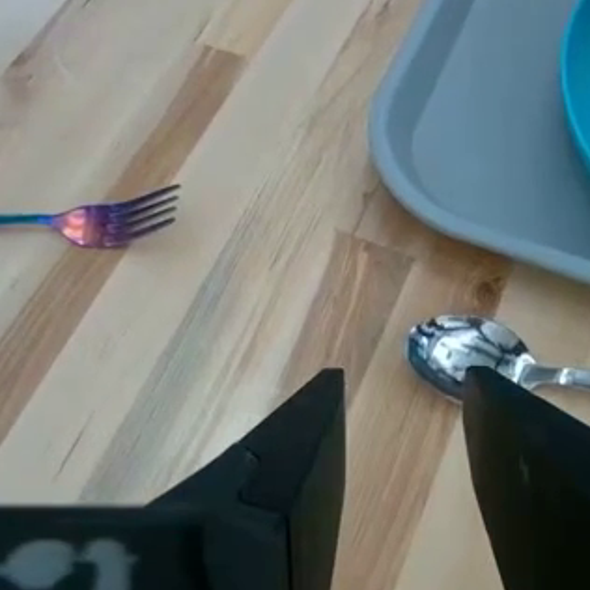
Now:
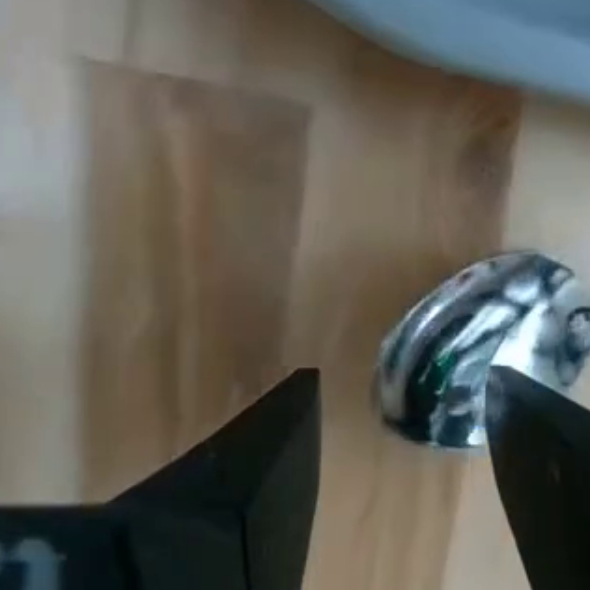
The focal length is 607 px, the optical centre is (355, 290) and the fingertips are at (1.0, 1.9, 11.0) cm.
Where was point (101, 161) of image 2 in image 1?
[332, 263]
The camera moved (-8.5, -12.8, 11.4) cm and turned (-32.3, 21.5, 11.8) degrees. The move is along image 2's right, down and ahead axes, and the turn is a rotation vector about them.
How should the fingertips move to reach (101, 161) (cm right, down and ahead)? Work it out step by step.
Same point in image 1: (332, 263)
Lens distortion: small
With the camera's turn undone = (332, 263) rotated by (32.3, -21.5, -11.8) degrees = (-3, -123)
Shift in y = -123 − 161 = -284 px
Pixels from centre = -123 − 290 = -413 px
Depth = (focal length × move down − pixels from centre × move ahead) / shift = (607 × (-12.8) − (-413) × 11.4) / (-284) = (-7769.6 − (-4708.2)) / (-284) = -3061.4 / (-284) = 10.8 cm
Right of the camera = (x − centre x) × depth / focal length = (101 − 355) × 10.8 / 607 = -4.5 cm
Down from the camera = (y − centre y) × depth / focal length = (161 − 290) × 10.8 / 607 = -2.3 cm
Offset = (right, down, depth) − fingertips = (-4.5, -2.3, 10.8) − (1.0, 1.9, 11.0) = (-5.5, -4.2, -0.2) cm
Between the fingers? no
